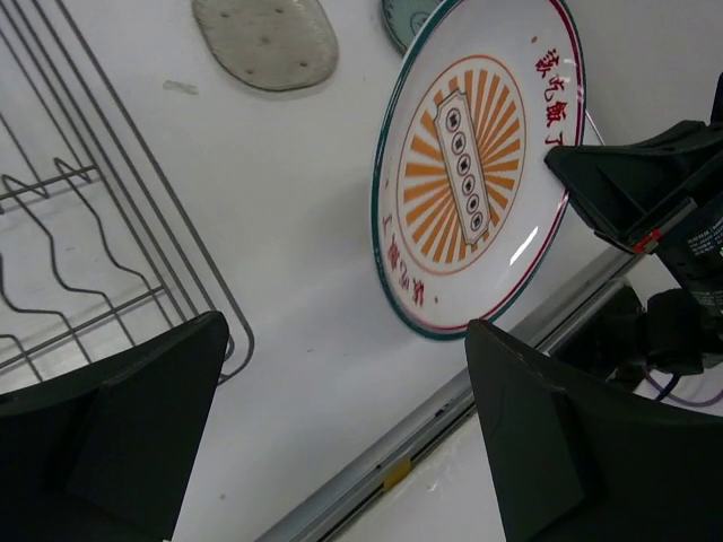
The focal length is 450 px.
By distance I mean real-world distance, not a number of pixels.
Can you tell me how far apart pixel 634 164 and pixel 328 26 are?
36.7 centimetres

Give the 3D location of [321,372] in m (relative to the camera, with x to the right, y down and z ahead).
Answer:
(-0.038, 0.091, 0.415)

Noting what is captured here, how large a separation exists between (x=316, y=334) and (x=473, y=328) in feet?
0.97

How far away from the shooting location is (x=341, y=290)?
44.2 centimetres

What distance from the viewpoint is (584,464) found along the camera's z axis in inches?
2.75

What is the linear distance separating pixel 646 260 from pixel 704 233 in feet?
1.31

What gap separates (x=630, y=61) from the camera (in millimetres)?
667

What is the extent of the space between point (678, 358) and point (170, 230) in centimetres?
51.8

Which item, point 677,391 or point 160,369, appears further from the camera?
point 677,391

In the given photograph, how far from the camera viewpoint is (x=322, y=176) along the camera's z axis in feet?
1.51

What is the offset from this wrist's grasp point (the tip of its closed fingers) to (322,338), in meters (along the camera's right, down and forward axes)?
(-0.031, 0.043, 0.273)

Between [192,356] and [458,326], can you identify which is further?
[458,326]

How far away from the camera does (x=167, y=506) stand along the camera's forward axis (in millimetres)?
109

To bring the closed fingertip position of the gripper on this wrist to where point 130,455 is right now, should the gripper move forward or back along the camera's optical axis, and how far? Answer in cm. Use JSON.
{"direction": "back", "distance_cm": 5.8}

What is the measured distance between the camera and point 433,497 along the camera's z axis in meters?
0.43

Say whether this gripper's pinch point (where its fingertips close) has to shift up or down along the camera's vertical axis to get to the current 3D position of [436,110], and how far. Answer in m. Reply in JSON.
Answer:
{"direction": "up", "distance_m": 0.100}

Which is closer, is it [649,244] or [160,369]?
[160,369]

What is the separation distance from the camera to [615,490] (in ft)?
0.20

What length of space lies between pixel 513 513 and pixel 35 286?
0.37m

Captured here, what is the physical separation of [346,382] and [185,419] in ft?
1.02

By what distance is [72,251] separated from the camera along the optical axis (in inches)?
13.73

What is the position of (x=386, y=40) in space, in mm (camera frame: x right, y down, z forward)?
(31, -288, 540)

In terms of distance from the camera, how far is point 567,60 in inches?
10.83

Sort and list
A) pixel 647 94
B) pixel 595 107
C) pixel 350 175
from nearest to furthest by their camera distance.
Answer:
pixel 350 175, pixel 647 94, pixel 595 107

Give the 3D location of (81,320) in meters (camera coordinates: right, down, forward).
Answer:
(-0.217, 0.035, 0.341)

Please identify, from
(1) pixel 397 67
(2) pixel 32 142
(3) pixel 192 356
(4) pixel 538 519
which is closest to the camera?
(4) pixel 538 519

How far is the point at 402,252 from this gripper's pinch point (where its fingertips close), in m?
0.10
